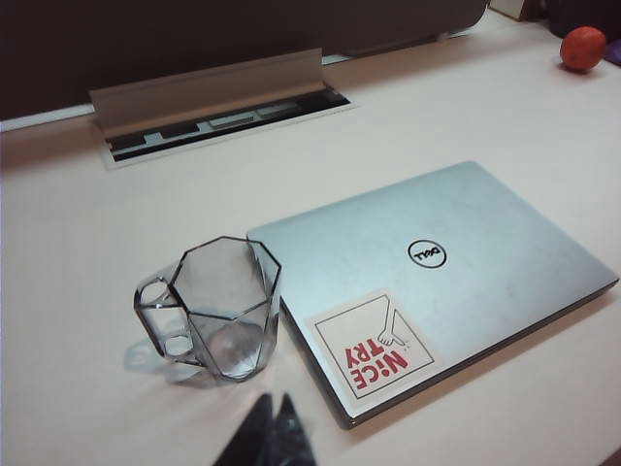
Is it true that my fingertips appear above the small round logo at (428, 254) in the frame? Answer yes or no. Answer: no
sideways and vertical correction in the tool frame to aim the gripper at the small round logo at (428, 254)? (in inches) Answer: 4.8 in to the right and 6.4 in down
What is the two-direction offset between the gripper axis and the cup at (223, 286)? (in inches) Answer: 3.0 in to the left and 5.7 in down
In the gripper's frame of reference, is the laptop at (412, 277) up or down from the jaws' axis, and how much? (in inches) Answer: 6.7 in down
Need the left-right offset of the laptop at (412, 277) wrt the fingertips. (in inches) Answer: 3.9 in to the right
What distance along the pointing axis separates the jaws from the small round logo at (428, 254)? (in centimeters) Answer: roughly 33.0 cm
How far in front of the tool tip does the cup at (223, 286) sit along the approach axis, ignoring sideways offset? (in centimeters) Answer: roughly 24.4 cm
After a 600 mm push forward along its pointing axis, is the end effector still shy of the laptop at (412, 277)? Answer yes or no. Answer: no
